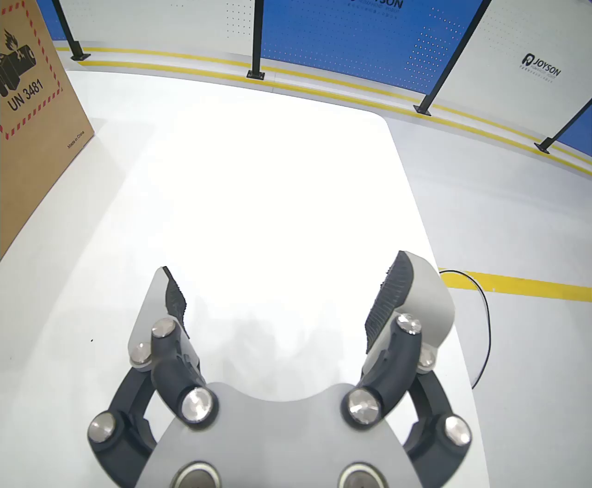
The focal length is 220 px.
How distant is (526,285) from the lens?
1.07 meters

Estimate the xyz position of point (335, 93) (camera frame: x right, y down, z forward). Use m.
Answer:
(0.384, -1.263, 1.754)

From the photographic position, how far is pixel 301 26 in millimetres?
1493

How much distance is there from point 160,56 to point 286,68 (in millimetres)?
1005

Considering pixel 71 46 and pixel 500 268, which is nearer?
pixel 500 268

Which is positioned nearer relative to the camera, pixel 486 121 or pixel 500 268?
pixel 500 268

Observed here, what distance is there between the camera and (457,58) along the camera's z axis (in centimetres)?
153.5

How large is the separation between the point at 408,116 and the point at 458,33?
0.63m

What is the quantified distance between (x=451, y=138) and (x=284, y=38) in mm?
1508

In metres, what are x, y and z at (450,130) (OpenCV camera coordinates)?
(1.365, -1.005, 1.781)

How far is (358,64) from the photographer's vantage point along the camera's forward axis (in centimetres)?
166.1

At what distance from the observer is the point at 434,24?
4.559 feet

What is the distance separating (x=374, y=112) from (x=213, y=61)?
135.2 centimetres

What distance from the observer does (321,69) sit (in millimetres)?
1717

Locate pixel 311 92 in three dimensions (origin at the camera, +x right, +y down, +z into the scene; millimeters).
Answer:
(185, -1246, 1721)

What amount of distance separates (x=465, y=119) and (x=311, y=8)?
1589 mm

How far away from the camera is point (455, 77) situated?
165.5cm

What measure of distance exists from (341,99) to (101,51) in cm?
197.5

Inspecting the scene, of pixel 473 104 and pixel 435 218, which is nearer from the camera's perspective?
pixel 435 218

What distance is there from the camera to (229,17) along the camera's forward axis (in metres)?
1.47

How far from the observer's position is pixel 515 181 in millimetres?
1546
